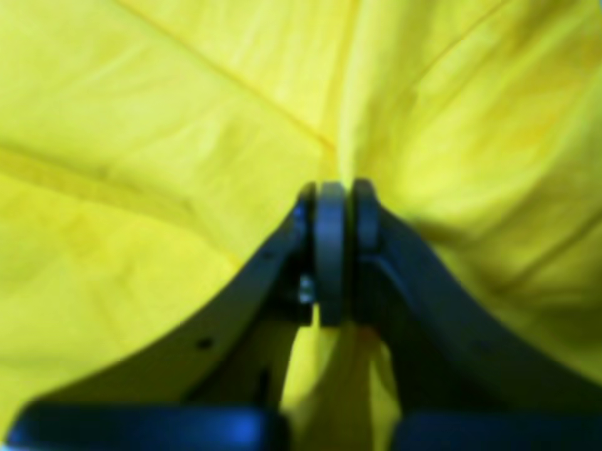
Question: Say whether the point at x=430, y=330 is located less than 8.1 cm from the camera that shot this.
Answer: yes

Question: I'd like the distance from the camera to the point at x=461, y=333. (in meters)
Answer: 0.057 m

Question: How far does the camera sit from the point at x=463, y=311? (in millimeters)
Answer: 63 mm

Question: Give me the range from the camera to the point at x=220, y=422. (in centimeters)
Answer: 3.8 cm

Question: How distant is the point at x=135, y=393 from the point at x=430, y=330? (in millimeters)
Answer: 47 mm

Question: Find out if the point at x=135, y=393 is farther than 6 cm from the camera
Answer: no

